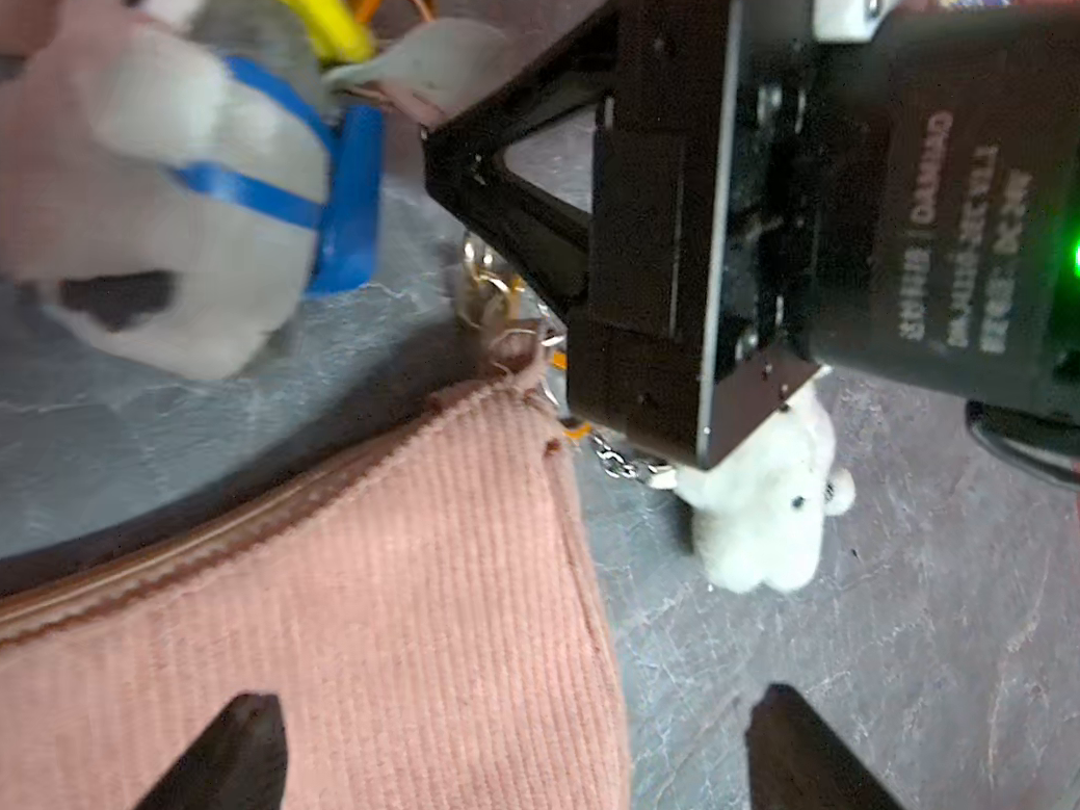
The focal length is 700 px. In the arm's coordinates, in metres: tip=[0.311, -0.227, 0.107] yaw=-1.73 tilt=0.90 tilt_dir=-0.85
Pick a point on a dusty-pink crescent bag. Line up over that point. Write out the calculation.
Dusty-pink crescent bag: at (279, 633)
Where the gripper would land: (291, 623)
Gap right in the image ≈ -0.002 m
Gap up in the image ≈ -0.001 m
Image right, in the arm's axes = (cos(yaw), sin(yaw)) = (cos(-1.73), sin(-1.73)) = (-0.159, -0.987)
Image up, in the arm's axes = (-sin(yaw), cos(yaw)) = (0.987, -0.159)
Move = gap right * image right + gap up * image up = -0.002 * (-0.159, -0.987) + (-0.001) * (0.987, -0.159) = (-0.001, 0.002) m
New position = tip + move = (0.311, -0.227) + (-0.001, 0.002) = (0.310, -0.225) m
Length of the move = sqrt((-0.001)^2 + 0.002^2) = 0.002 m
Already lined up (within 0.02 m)? 0.002 < 0.02, so yes
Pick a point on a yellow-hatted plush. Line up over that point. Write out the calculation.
Yellow-hatted plush: at (159, 139)
Where the gripper would land: (291, 623)
Gap right in the image ≈ -0.042 m
Gap up in the image ≈ 0.080 m
Image right, in the arm's axes = (cos(yaw), sin(yaw)) = (cos(-1.73), sin(-1.73)) = (-0.159, -0.987)
Image up, in the arm's axes = (-sin(yaw), cos(yaw)) = (0.987, -0.159)
Move = gap right * image right + gap up * image up = -0.042 * (-0.159, -0.987) + 0.080 * (0.987, -0.159) = (0.086, 0.029) m
New position = tip + move = (0.311, -0.227) + (0.086, 0.029) = (0.397, -0.198) m
Length of the move = sqrt(0.086^2 + 0.029^2) = 0.091 m
Already lined up (within 0.02 m)? 0.091 >= 0.02, so no
